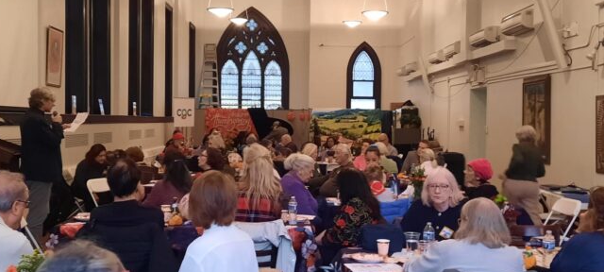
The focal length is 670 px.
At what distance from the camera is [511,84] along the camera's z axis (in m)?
11.0

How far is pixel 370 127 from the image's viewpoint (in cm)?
1801

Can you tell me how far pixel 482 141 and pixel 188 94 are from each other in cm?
1017

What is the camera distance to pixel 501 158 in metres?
11.5

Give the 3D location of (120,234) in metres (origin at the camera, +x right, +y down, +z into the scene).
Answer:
(-0.98, 0.53, 3.64)

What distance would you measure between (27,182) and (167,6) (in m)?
11.8

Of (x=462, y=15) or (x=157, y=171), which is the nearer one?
(x=157, y=171)

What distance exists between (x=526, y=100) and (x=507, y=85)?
1.02m

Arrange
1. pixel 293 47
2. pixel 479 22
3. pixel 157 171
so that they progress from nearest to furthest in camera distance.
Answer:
pixel 157 171, pixel 479 22, pixel 293 47

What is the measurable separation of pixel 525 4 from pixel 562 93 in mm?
1844

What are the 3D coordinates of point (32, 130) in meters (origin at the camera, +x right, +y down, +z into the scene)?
(-2.53, -0.05, 6.35)

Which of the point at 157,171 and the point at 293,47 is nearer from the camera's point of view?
the point at 157,171

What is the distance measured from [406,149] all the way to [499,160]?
565 cm

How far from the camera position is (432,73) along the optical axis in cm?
1623

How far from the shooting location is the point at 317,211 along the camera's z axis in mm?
6167

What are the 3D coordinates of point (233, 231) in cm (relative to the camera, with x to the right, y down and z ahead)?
(-33, 47, 328)

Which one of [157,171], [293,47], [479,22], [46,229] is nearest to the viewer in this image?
[46,229]

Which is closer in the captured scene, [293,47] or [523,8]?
[523,8]

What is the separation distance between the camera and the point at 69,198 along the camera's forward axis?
7.80 meters

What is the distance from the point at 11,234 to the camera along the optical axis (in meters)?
2.84

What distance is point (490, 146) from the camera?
40.0 ft

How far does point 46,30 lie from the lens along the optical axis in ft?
29.0

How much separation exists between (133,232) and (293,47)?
1846cm
